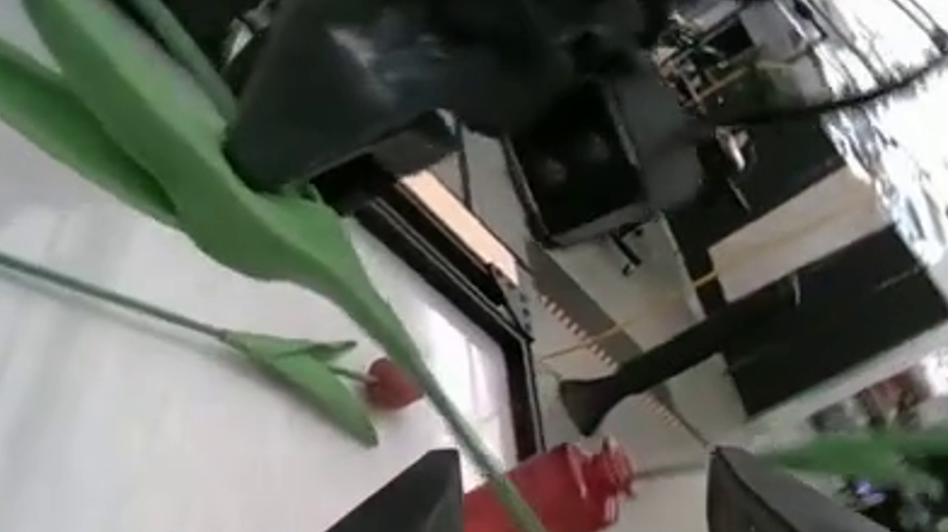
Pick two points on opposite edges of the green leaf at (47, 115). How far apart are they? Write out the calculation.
True size ≈ 1.2 cm
Edges: (31, 138), (67, 90)
Apparent size = sqrt((67 - 31)^2 + (138 - 90)^2) = 60 px
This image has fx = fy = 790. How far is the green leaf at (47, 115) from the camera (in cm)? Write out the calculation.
Depth = focal length * true size / apparent size = 790 * 1.2 / 60 = 15.8 cm
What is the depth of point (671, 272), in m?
6.161
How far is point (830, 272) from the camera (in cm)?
567.1
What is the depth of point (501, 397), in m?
0.653
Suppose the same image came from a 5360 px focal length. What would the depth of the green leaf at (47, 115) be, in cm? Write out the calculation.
Depth = focal length * true size / apparent size = 5360 * 1.2 / 60 = 107.2 cm
